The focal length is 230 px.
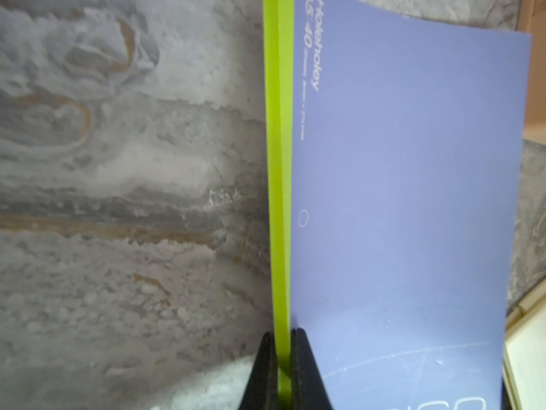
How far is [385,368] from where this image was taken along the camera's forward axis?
0.383ft

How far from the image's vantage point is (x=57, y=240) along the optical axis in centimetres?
7.3

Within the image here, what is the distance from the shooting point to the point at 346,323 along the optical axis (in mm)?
107

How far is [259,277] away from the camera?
9.4 cm

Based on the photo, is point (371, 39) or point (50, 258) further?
point (371, 39)

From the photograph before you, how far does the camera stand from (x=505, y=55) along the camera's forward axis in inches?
4.85

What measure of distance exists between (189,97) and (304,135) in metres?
0.043

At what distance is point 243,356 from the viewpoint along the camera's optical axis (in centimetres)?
9.6

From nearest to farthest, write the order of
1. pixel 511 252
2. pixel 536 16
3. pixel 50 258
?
1. pixel 50 258
2. pixel 536 16
3. pixel 511 252

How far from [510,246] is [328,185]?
0.158 meters

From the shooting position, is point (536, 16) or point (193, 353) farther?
point (536, 16)

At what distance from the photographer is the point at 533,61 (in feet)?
0.411

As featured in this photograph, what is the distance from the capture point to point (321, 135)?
0.309ft

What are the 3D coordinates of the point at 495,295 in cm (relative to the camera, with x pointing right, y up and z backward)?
(15.7, -5.9, -15.2)

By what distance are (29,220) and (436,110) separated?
16.7 centimetres

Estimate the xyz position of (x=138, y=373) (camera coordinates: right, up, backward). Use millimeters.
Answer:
(-48, -57, -83)

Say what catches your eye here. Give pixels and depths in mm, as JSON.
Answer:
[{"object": "purple cover", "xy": [405, 213], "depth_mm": 111}]
